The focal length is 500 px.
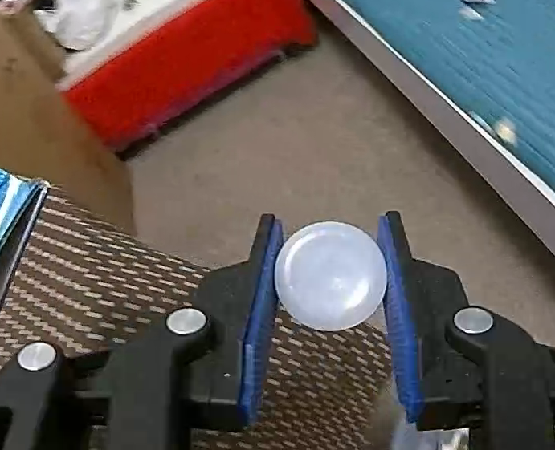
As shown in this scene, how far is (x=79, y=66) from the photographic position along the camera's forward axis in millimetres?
1413

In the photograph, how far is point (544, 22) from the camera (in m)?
0.62

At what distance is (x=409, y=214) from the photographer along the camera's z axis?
107.6 cm

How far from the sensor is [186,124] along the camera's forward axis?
1.65 m

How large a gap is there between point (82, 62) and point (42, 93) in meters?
0.22

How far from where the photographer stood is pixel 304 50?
5.213ft

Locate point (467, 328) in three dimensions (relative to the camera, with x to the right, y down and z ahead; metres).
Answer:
(0.031, 0.019, 0.078)

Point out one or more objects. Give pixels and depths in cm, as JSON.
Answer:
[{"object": "small white bottle", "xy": [329, 272], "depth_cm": 11.2}]

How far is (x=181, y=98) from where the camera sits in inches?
60.77

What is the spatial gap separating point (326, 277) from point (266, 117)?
4.651 ft

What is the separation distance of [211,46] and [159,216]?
1.779 ft

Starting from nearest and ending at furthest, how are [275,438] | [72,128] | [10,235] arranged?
[10,235] < [275,438] < [72,128]

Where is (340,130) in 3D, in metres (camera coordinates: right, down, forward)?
(0.170, -0.256, 1.317)

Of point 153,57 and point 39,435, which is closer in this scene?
point 39,435

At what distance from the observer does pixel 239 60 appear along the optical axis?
4.959 feet

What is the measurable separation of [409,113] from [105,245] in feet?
3.43

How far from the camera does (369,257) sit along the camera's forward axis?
11.3 centimetres

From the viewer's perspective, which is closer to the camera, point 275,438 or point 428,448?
point 275,438
